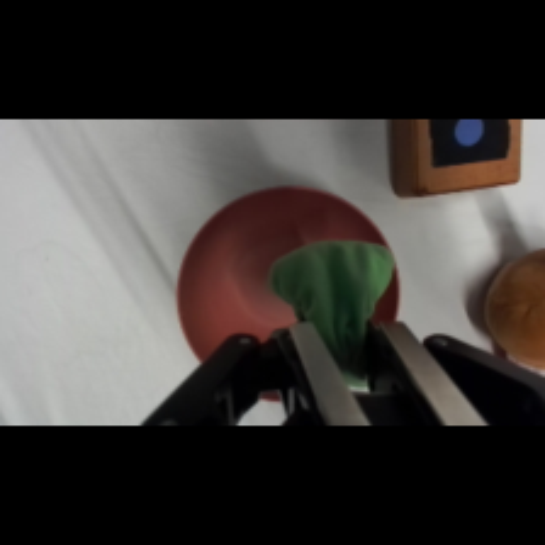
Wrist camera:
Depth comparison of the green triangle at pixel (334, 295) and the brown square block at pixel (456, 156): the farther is the brown square block.
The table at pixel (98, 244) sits 27.4 cm from the camera.
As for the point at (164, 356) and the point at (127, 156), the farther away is the point at (164, 356).
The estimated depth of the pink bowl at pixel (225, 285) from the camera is 27.3 cm.
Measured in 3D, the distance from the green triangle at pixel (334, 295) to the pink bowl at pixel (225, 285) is 16.1 cm.
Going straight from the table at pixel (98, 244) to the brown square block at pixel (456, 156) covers 31.5 cm.
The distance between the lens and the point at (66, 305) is 28.6 cm.
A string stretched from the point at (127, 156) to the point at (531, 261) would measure 35.8 cm.
